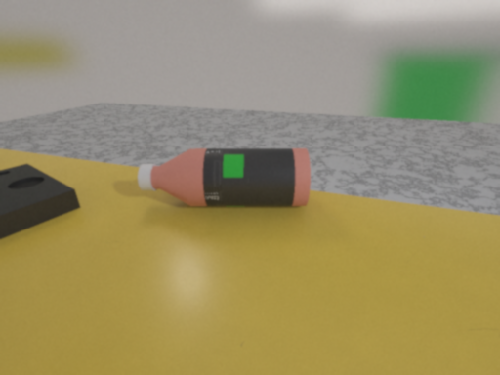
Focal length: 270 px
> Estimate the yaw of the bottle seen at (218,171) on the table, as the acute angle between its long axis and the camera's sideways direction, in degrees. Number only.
1
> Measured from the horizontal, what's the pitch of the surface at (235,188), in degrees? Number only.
88
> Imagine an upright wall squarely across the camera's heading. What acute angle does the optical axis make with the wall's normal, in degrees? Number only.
26
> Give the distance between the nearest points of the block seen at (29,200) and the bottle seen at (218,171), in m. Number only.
0.07
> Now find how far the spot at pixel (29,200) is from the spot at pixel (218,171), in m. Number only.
0.19
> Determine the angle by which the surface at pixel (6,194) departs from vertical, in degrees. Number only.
89
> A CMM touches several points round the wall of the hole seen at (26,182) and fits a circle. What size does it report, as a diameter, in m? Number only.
0.03
